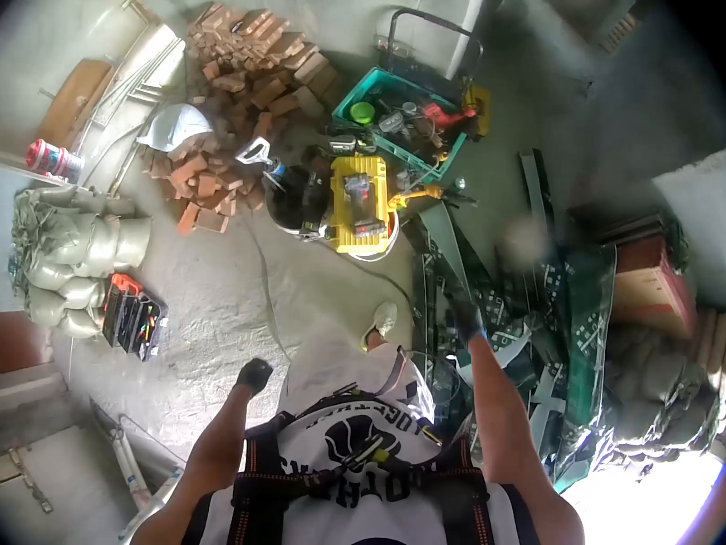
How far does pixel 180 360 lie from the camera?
4.788 ft

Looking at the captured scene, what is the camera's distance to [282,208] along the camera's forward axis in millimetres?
1202

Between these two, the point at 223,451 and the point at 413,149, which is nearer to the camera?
the point at 223,451

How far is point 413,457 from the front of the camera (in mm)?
262

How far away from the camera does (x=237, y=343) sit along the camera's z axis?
1.473 metres

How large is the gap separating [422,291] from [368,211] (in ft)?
1.995

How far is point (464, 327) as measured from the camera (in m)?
1.339

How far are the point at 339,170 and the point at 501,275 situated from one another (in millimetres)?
994

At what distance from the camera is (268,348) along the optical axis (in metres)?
1.452

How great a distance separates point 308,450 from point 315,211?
94.6cm

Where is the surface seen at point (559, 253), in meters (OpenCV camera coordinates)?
(1.006, -0.098, 1.154)

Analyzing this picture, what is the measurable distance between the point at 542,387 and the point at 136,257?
252.4 cm

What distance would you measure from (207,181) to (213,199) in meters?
0.111

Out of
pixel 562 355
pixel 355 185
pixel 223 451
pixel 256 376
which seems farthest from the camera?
pixel 562 355

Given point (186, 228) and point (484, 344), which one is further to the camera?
point (186, 228)

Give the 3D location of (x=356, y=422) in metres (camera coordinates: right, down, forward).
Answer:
(-0.005, 0.201, 0.337)

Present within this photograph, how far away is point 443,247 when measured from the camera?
128.2 cm

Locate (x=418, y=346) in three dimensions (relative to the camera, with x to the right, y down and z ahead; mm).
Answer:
(290, 379, 1388)

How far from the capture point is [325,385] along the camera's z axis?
0.589 metres

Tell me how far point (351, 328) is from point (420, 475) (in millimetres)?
1226

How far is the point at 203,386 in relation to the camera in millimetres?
1431

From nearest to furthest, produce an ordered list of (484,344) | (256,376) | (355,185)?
(484,344), (256,376), (355,185)
